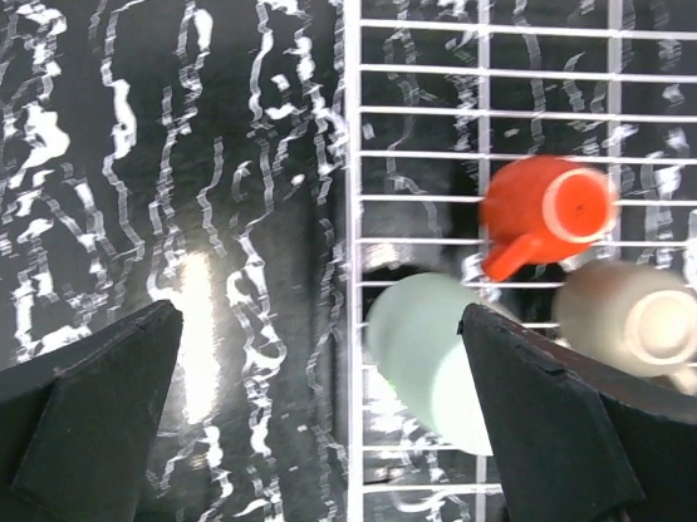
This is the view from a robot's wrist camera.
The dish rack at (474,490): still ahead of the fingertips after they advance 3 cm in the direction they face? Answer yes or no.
no

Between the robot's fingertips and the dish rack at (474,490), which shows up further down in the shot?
the dish rack at (474,490)

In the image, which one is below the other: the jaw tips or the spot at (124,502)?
the spot at (124,502)

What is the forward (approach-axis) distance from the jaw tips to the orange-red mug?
approximately 9.6 cm

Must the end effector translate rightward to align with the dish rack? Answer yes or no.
yes

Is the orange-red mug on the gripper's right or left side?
right

